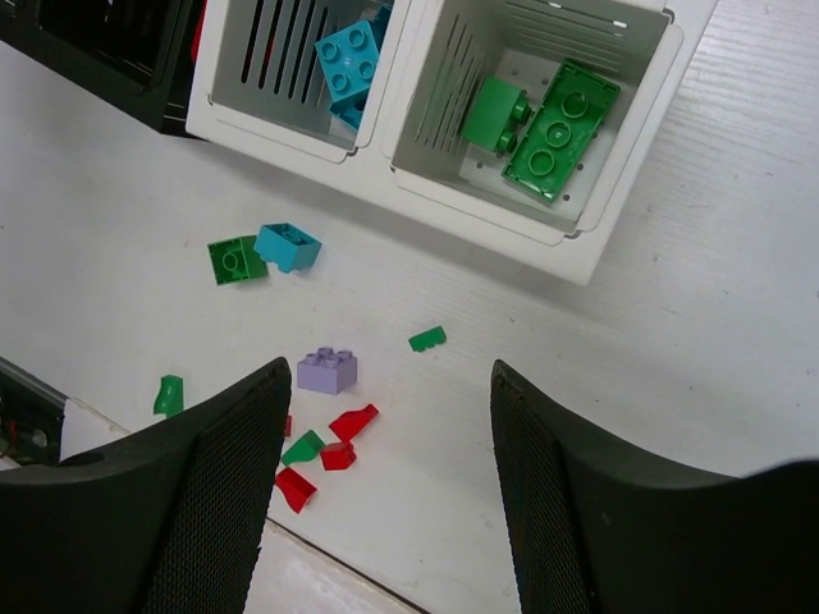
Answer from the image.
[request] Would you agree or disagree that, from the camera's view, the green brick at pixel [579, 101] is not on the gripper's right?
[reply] disagree
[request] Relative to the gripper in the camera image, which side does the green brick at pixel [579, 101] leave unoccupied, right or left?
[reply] left
